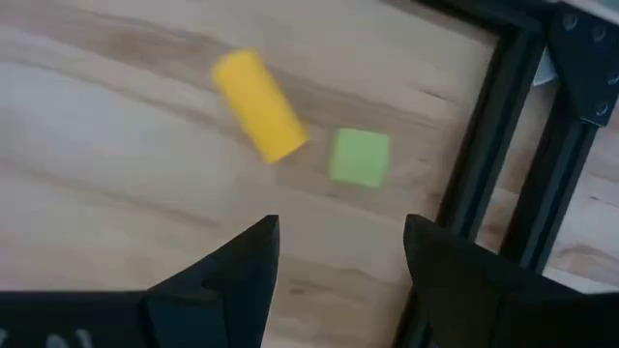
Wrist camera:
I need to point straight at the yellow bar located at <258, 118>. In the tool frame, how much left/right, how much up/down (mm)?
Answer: 40 millimeters to the left / 26 millimeters up
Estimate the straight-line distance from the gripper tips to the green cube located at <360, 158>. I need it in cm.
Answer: 7.7 centimeters
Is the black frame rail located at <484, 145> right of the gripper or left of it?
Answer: right
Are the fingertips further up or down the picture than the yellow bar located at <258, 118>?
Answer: down
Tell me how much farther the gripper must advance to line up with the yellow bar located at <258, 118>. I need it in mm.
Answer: 77 millimeters
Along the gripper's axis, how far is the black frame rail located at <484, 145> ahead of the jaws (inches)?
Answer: 3.8 inches
